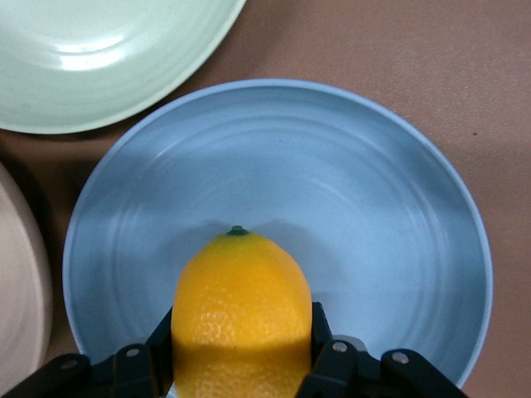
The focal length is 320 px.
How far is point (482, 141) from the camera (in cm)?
15.3
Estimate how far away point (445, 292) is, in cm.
15.0
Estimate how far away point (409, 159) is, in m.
0.14
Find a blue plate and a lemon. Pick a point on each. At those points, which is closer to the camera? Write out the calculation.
Blue plate: at (373, 207), depth: about 15.2 cm
Lemon: at (241, 306), depth: about 11.0 cm
Compare the depths: 11.0 < 15.2
Closer: lemon
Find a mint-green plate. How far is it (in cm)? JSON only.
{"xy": [99, 49], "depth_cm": 14.6}
